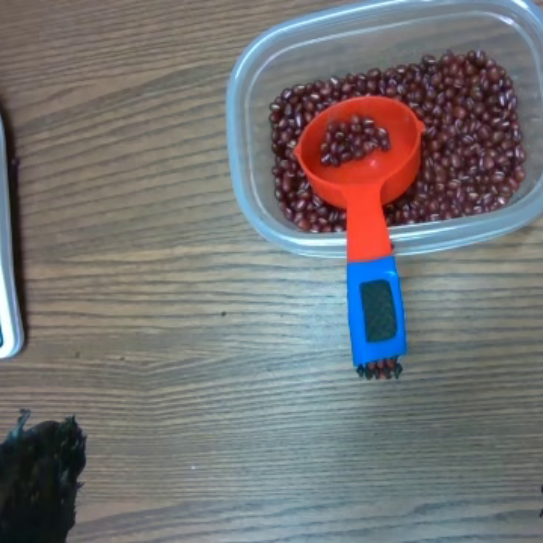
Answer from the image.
Prompt: Is the arm lined up on the orange-red scoop at pixel (359, 151), give or take 50 millimetres? (yes/no)
Response: Yes.

Prompt: how far is the orange-red scoop at pixel (359, 151) in front of gripper along the direction its pointing
Response: 207 millimetres.

